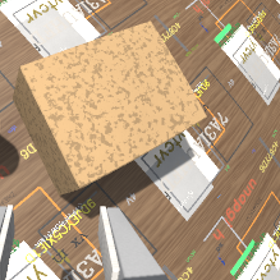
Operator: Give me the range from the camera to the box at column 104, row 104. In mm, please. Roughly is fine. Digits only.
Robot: 223
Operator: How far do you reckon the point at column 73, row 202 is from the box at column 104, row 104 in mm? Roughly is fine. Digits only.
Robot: 90
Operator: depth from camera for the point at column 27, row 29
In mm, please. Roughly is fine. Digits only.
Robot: 280
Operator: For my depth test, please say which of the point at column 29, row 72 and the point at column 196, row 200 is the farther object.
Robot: point at column 196, row 200
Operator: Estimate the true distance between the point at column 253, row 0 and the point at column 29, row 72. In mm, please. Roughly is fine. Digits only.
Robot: 361
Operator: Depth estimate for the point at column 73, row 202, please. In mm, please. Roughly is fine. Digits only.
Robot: 264
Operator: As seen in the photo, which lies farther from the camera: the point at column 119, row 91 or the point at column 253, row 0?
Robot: point at column 253, row 0
